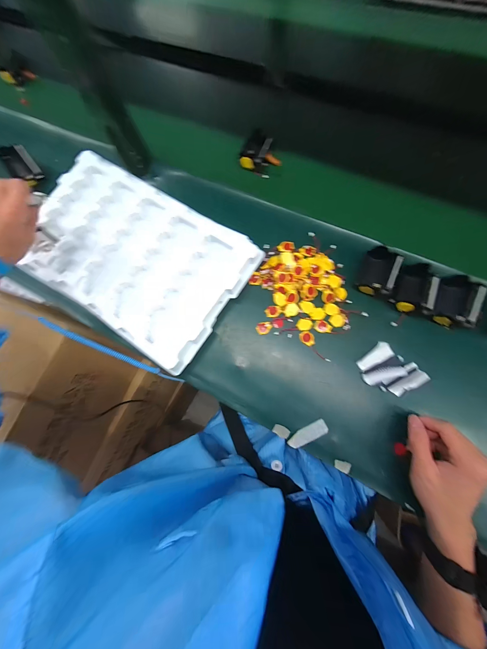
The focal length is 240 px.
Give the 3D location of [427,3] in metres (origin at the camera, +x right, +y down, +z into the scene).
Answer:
(0.425, -0.742, 0.559)

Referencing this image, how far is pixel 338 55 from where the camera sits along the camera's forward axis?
0.741 meters

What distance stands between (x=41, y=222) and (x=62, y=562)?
0.536 m

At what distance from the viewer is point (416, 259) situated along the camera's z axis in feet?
1.203

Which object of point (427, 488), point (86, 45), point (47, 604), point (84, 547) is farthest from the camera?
point (86, 45)

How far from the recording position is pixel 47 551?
160mm

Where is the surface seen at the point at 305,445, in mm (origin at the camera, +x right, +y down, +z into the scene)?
(94, 185, 368)

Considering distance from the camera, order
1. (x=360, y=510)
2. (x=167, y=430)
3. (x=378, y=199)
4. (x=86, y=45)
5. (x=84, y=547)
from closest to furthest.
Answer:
(x=84, y=547)
(x=86, y=45)
(x=360, y=510)
(x=378, y=199)
(x=167, y=430)

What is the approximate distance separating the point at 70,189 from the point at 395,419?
70.8cm

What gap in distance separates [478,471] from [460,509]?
57mm

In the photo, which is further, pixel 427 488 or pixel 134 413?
pixel 134 413

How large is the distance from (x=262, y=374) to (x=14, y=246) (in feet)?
1.327

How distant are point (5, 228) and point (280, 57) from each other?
97.7cm

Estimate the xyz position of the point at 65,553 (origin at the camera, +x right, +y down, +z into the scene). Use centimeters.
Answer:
(-12.1, 15.6, 16.5)

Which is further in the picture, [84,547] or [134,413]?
[134,413]

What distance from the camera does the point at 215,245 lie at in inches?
16.25

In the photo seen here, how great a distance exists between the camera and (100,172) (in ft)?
1.544

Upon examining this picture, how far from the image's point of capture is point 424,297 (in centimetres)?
36.4

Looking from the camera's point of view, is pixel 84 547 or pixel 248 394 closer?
pixel 84 547

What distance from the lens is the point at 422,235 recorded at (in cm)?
49.8

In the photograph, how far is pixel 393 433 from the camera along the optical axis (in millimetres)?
351

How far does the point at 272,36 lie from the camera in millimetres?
748

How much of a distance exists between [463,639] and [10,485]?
481mm
